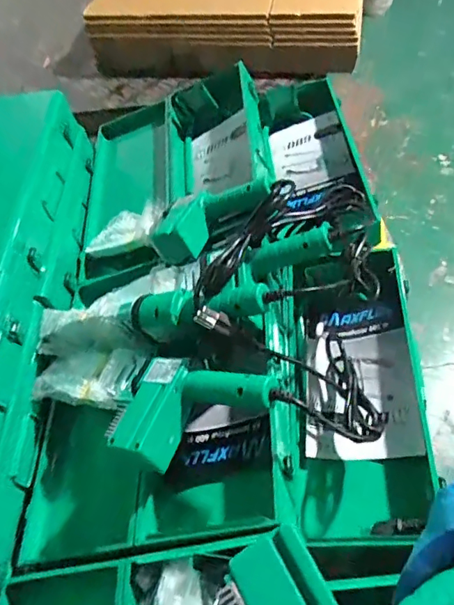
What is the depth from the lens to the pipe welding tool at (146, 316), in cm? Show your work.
Opposite edges: (39, 340), (266, 305)
Real size across the view: about 27.1 cm
Size in pixels = sqrt((266 - 39)^2 + (340 - 305)^2) = 230 px
Focal length: about 490 px
Distance = focal length * real size / size in pixels = 490 * 27.1 / 230 = 57.7 cm
